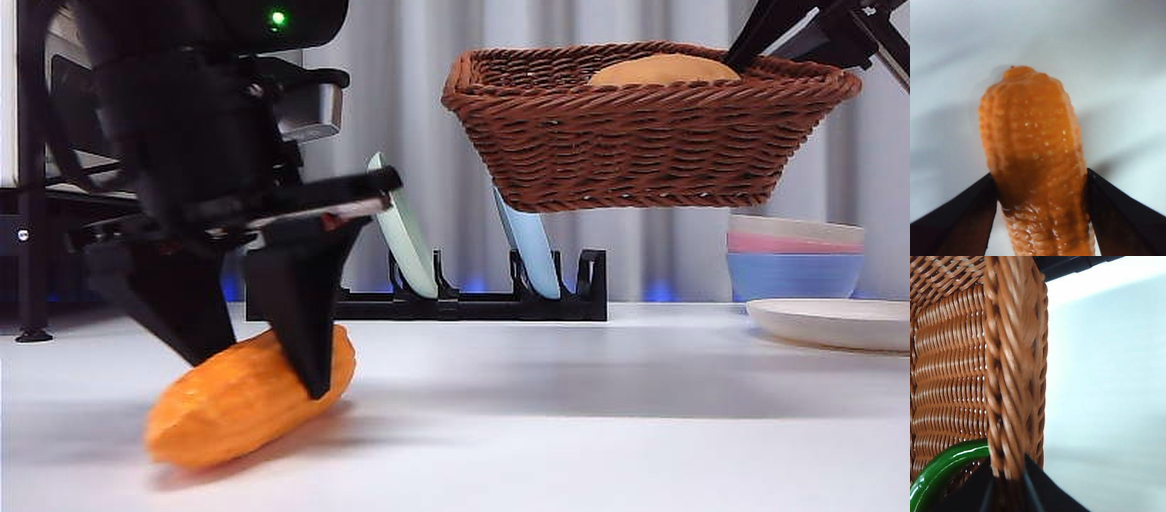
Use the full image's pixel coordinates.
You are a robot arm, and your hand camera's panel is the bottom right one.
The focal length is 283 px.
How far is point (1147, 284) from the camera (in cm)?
33.9
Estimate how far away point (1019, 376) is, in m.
0.108
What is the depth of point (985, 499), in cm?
9.2
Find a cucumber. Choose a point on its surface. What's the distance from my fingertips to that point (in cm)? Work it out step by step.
Where the fingertips would meet: pixel (1008, 461), depth ≈ 13.4 cm
Cucumber: pixel (937, 473), depth ≈ 17.7 cm
Ahead = object depth − fingertip depth = 17.7 − 13.4 = 4.3 cm
Right of the fingertips ≈ -4.4 cm
Down from the fingertips ≈ 1.6 cm
Total distance = √(ahead² + right² + down²) = √(4.3² + (-4.4)² + 1.6²) = 6.4 cm
